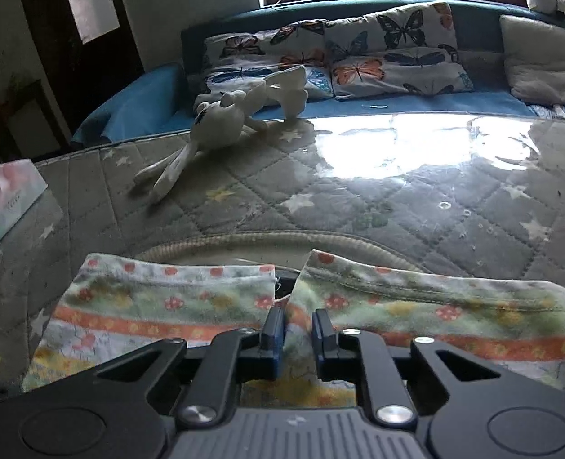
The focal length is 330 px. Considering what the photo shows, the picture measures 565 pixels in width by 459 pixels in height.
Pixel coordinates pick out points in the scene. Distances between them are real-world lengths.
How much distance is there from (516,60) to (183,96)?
62.98 inches

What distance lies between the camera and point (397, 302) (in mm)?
173

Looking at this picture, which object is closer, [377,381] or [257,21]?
[377,381]

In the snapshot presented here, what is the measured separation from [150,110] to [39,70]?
4.765 feet

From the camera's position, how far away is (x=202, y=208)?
271mm

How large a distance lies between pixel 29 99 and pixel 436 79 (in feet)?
8.568

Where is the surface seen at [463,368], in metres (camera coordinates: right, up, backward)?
(0.045, -0.035, -0.069)

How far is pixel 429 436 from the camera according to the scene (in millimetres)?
48

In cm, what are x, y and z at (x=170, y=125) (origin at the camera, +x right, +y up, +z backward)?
(-48.1, 44.5, -133.1)

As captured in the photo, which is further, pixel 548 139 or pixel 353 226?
pixel 548 139

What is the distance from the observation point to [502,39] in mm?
1118

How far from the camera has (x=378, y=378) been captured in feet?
0.223

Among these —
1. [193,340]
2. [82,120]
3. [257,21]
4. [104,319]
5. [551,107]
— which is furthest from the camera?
[82,120]

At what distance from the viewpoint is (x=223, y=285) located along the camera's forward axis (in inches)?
8.07

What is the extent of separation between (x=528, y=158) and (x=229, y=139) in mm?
294

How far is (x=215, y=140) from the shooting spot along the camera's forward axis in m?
0.325

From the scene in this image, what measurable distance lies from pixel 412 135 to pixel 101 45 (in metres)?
2.324

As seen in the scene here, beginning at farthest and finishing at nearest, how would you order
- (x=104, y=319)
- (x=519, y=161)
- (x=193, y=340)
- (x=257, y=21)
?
1. (x=257, y=21)
2. (x=519, y=161)
3. (x=104, y=319)
4. (x=193, y=340)

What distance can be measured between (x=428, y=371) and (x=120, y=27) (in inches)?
85.31

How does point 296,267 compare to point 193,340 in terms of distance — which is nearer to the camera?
point 193,340

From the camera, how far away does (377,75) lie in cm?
117.5

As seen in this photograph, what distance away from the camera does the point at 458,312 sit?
157 millimetres

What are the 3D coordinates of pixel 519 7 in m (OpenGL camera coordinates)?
(1.202, 1.160, -1.100)
